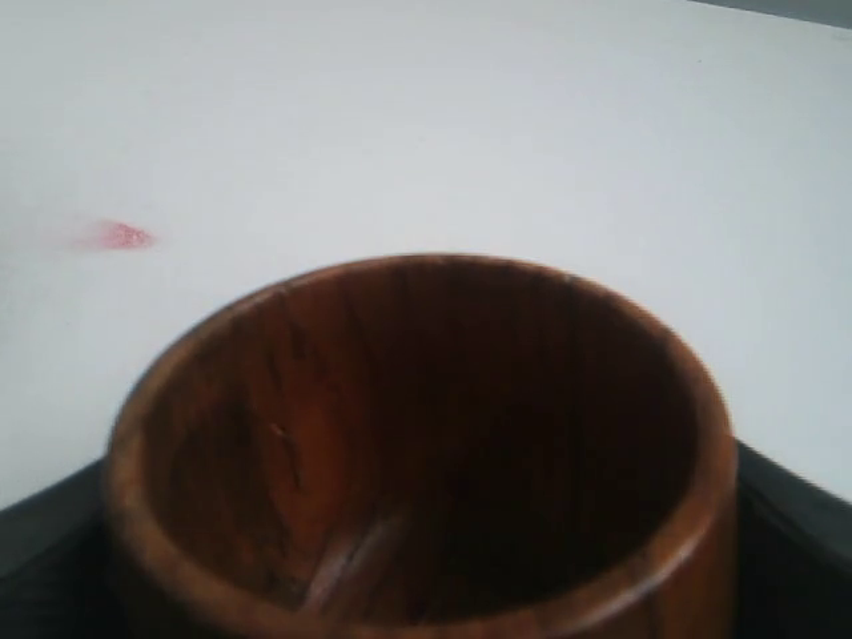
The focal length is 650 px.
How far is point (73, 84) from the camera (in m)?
0.265
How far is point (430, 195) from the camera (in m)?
0.247
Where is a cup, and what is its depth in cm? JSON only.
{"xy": [426, 441], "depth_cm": 12.2}
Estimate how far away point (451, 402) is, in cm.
12.0
